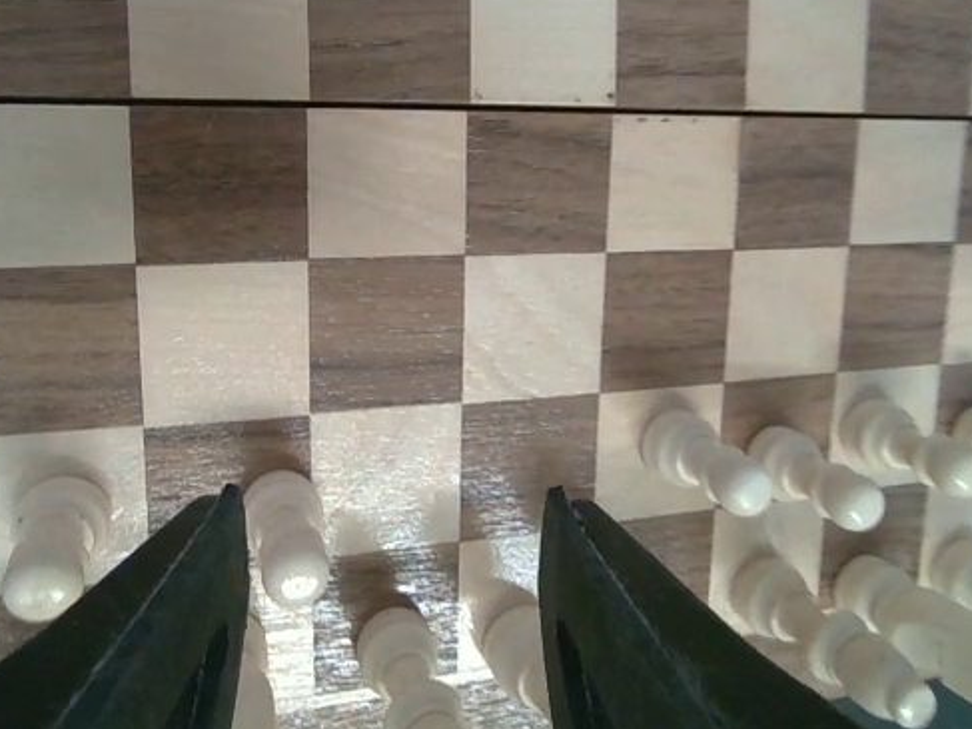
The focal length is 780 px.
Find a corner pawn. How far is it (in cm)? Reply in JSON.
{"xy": [62, 512], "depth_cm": 13.0}
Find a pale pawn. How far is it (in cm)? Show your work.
Pixel: (853, 660)
Opposite edges: (812, 674), (856, 617)
Size in the image = √((856 - 812)² + (674 - 617)²) = 72 px
Actual size ≈ 1.5 cm
Distance from the camera = focal length · actual size / size in the image = 780 · 1.5 / 72 = 16.2 cm
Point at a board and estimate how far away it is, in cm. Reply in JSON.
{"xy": [436, 312], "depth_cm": 15.2}
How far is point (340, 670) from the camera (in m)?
0.158
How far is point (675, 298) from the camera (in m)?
0.165
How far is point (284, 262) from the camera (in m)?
0.144
